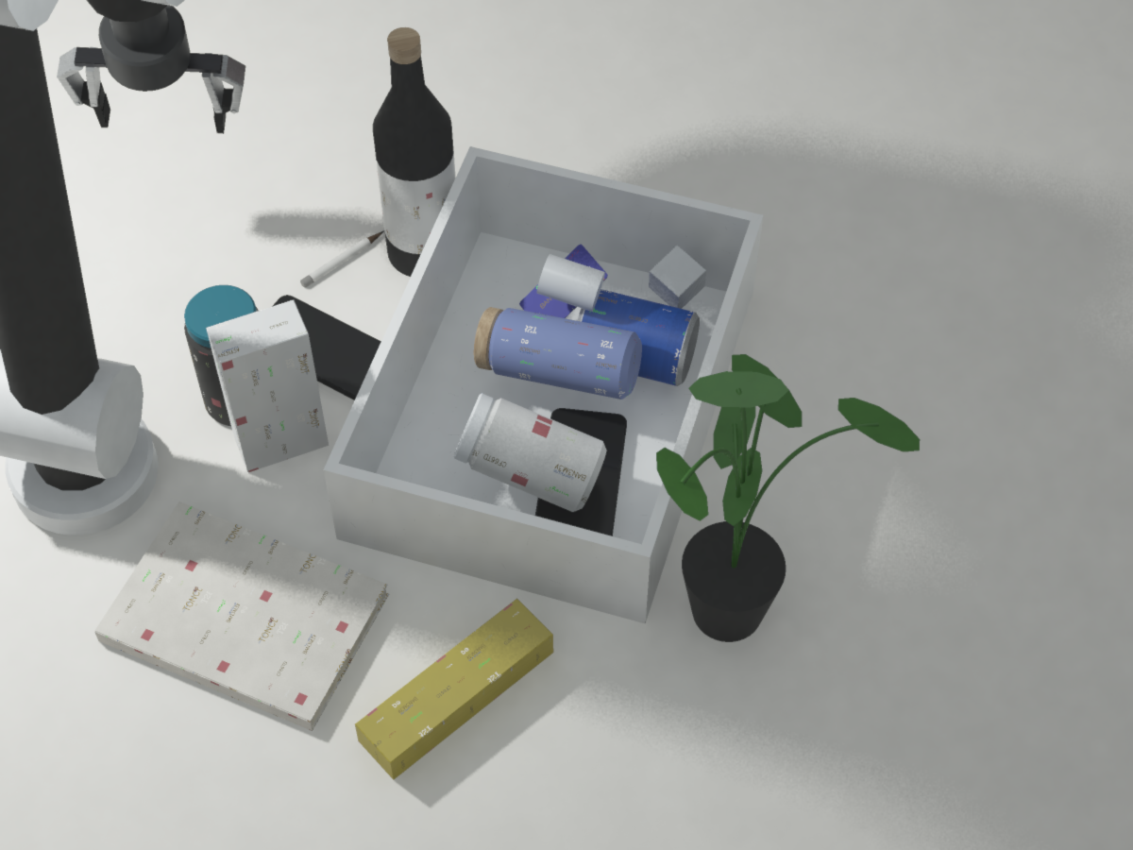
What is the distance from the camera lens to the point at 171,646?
172.3 cm

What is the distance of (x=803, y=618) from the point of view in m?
1.76

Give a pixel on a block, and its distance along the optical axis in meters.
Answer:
[677, 278], 1.869 meters

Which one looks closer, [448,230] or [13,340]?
[13,340]

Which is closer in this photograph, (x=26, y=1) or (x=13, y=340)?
(x=26, y=1)

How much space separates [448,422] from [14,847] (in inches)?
21.96

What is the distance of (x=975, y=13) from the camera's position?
2.19 m

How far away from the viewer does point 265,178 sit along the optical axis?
6.746 ft

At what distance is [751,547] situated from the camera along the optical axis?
5.598 ft

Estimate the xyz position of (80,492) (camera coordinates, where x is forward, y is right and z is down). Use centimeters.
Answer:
(179.4, -45.1, 6.3)

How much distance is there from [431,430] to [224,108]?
0.36 meters

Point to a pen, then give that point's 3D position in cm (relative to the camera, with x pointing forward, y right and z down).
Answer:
(339,260), at (198.2, -23.3, -16.9)

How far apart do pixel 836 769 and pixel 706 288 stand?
534mm

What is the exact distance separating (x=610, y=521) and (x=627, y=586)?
105 mm

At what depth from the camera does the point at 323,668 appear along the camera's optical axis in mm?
1711

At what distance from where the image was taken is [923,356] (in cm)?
192.5

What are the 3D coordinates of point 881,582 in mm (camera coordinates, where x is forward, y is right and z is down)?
(1781, 290, 145)

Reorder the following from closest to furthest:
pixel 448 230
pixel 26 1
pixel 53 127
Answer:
pixel 26 1, pixel 53 127, pixel 448 230

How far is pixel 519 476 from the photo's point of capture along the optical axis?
1.76m
